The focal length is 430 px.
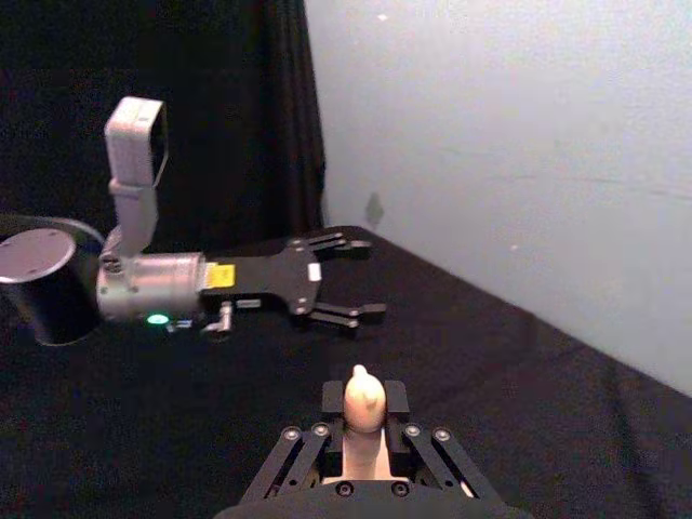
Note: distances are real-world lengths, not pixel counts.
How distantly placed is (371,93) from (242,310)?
0.52 metres

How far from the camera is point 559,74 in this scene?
426 mm

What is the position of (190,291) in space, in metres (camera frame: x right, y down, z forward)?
(-0.118, 0.024, 0.330)

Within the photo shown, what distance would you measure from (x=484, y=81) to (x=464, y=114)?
0.05 metres

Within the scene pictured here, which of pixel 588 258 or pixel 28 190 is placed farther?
pixel 28 190

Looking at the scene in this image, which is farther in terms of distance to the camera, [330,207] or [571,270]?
[330,207]

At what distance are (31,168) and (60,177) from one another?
0.05 meters

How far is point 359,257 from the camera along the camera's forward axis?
0.39m

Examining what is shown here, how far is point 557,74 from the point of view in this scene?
427 millimetres

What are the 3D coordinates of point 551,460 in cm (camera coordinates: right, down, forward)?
(16.1, 15.5, 32.7)

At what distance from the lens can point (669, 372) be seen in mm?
400

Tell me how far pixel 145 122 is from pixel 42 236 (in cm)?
15.3

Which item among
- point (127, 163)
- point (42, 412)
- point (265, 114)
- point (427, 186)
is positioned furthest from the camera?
point (265, 114)

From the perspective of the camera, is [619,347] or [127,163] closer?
[127,163]

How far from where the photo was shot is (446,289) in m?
0.60

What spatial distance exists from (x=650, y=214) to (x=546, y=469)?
9.57 inches

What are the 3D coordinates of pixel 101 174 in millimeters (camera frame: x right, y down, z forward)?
(-481, -169, 838)

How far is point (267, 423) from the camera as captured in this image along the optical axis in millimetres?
379

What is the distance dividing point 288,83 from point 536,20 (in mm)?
562

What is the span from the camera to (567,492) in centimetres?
30.2

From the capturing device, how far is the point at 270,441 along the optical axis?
0.36 metres

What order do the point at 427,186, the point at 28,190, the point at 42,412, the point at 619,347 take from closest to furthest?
1. the point at 42,412
2. the point at 619,347
3. the point at 427,186
4. the point at 28,190

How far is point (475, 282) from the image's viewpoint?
0.61 metres
